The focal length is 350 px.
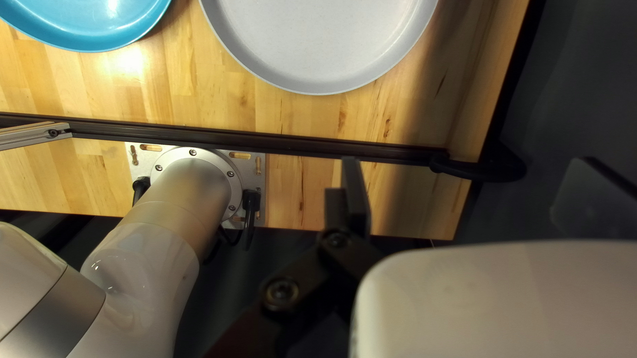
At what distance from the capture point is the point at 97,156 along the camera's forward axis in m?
0.483

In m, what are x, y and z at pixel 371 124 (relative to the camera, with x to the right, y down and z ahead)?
(0.071, -0.066, 0.448)

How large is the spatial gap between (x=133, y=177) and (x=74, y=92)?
12.8 centimetres

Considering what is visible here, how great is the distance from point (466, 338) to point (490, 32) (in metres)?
0.417

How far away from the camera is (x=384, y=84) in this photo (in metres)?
0.423

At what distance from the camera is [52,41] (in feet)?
1.279

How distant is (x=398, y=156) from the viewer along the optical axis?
45.5cm

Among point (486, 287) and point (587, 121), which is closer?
point (486, 287)

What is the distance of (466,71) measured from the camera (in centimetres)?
41.3

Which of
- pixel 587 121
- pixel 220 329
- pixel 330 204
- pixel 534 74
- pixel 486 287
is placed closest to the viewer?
pixel 486 287

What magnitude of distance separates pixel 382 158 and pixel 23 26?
0.436m

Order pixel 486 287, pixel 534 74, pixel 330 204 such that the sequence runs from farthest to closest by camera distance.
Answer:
pixel 534 74
pixel 330 204
pixel 486 287

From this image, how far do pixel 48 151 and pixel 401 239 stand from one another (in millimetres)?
524

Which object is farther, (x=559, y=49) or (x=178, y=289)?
(x=559, y=49)

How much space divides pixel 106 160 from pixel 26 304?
12.16 inches

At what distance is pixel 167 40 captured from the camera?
407 millimetres

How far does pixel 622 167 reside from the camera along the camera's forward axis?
33.5 centimetres

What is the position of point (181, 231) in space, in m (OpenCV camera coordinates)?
(-0.132, 0.054, 0.348)

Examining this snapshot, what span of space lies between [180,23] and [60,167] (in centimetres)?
27.8

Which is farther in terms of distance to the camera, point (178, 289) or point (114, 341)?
point (178, 289)

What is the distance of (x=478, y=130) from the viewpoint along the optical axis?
1.466 ft

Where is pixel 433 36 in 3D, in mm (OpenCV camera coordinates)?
(132, -157, 396)

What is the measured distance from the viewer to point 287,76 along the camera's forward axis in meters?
0.412
